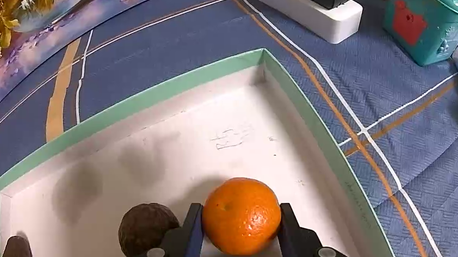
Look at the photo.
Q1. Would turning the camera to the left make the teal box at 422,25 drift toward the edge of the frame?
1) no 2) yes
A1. 2)

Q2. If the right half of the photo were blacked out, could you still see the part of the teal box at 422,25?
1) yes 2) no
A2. 2)

